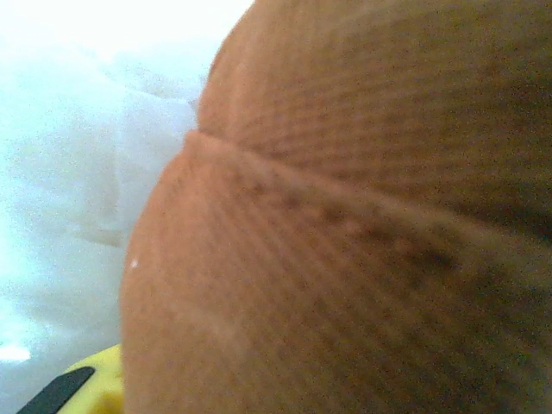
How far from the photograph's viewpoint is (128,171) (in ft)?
0.297

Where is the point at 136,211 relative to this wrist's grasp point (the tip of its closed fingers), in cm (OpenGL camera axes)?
(-3.8, 3.4, -0.1)

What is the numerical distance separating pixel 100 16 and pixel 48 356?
0.089m

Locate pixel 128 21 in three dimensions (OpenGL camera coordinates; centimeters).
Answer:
(-3.4, 4.5, -8.1)

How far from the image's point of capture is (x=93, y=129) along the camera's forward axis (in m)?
0.083

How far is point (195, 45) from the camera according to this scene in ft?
0.298

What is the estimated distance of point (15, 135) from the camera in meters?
0.075

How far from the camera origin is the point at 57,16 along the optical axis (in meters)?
0.073

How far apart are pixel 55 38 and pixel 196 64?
0.033 metres

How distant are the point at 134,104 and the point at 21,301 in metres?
0.058

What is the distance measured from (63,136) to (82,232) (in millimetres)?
25

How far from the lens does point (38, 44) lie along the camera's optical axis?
0.239 ft

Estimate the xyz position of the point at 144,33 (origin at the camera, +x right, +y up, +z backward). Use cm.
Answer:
(-3.1, 4.4, -8.3)

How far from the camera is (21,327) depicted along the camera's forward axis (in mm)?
86

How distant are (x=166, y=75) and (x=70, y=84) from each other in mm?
23

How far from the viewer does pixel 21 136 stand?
0.249 ft

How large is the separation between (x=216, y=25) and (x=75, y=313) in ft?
0.291

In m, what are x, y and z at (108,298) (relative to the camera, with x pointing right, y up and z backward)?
(-0.047, -0.026, -0.097)

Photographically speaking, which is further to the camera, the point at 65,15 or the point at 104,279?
the point at 104,279

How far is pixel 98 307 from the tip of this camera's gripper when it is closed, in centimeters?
5.0

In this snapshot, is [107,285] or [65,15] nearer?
[65,15]

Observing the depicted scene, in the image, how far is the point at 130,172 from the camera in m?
0.091
